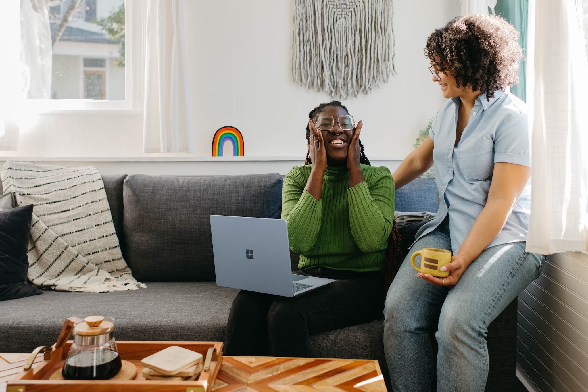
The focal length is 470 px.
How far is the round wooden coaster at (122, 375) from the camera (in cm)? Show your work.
Opposite edges: (53, 372), (137, 372)
Physical size ≈ 16.7 cm
Size in the image = 137 − 53 = 84 px
Depth = focal length × physical size / size in the image = 470 × 16.7 / 84 = 93.4 cm
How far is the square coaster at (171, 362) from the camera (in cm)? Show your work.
Opposite edges: (141, 362), (202, 355)
Physical size ≈ 12.2 cm
Size in the image = √((202 − 141)² + (362 − 355)²) = 61 px
Depth = focal length × physical size / size in the image = 470 × 12.2 / 61 = 94.0 cm
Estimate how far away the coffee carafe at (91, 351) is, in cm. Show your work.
Opposite edges: (91, 315), (91, 379)
Physical size ≈ 12.1 cm
Size in the image = 379 − 315 = 64 px
Depth = focal length × physical size / size in the image = 470 × 12.1 / 64 = 88.9 cm
